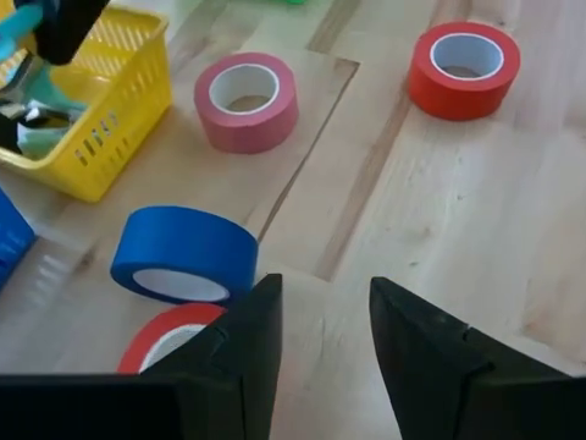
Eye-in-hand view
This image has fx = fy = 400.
**Which is positioned farther from the gripper's fingertips, the blue tape roll at 184,260 or the pink tape roll at 253,73?
a. the blue tape roll
b. the pink tape roll**
b. the pink tape roll

**The pink tape roll at 253,73 is the target. Which way does the red tape roll at 466,54 have to move in the image to reach it, right or left?
a. left
b. right**
a. left

**Is the red tape roll at 466,54 positioned nearer to the camera than the blue tape roll at 184,260, or farther away from it? Choose closer or farther.
a. closer
b. farther**
b. farther

**Which direction on screen, down or up, brings the blue tape roll at 184,260 to the red tape roll at 466,54?
a. up
b. down**
a. up

